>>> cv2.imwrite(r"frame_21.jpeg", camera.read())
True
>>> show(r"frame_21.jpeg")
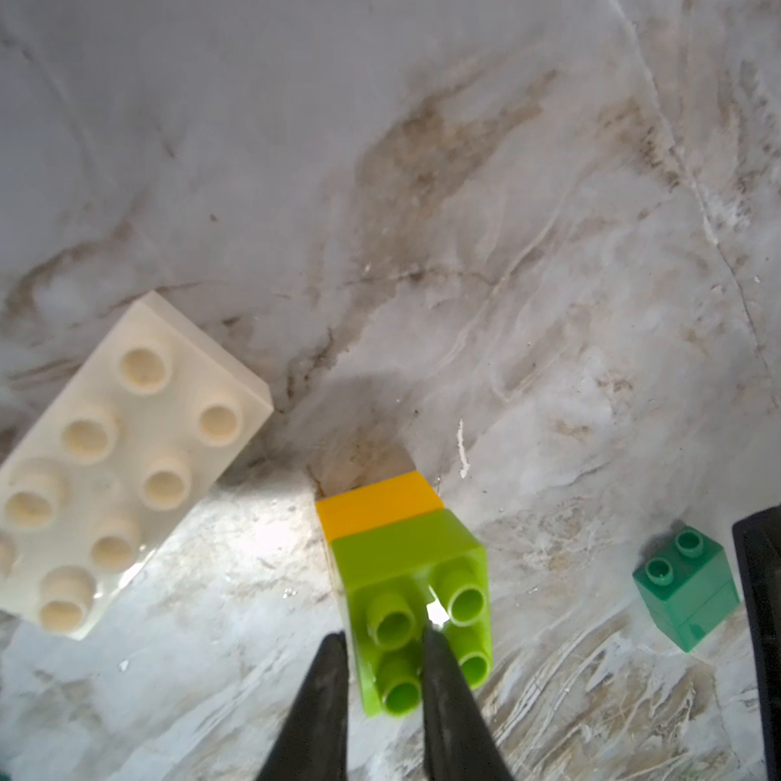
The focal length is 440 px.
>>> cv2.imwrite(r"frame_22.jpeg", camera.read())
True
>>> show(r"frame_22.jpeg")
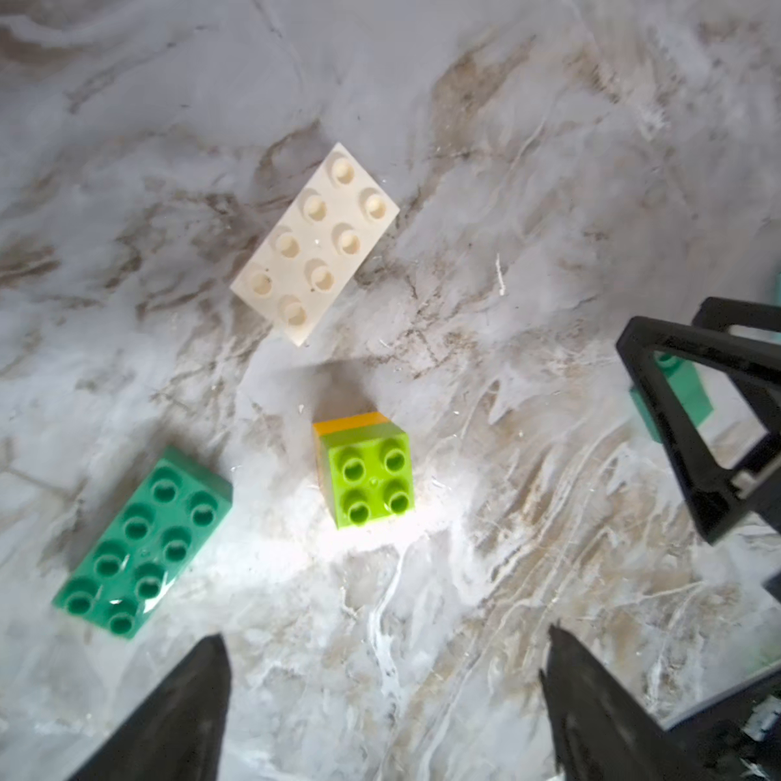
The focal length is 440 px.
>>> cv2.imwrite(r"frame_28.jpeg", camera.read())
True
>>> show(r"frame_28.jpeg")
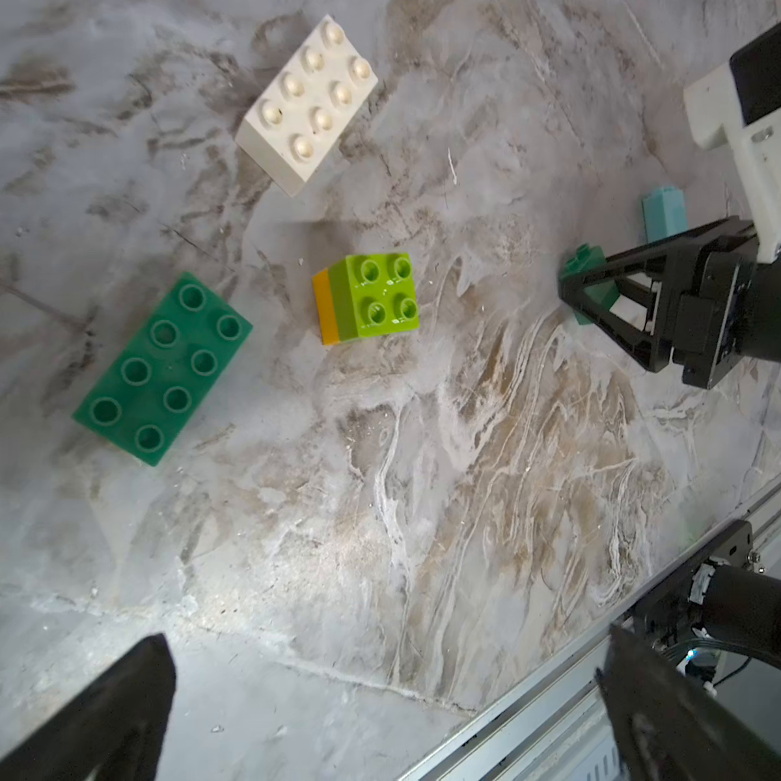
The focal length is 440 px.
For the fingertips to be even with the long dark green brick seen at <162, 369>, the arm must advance 8.8 cm.
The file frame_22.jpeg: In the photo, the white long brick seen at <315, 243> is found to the left of the gripper.
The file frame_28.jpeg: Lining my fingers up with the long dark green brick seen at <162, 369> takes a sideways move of 8.3 cm to the left.
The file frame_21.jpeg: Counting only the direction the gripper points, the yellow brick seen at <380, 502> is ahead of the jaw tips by 2.9 cm.
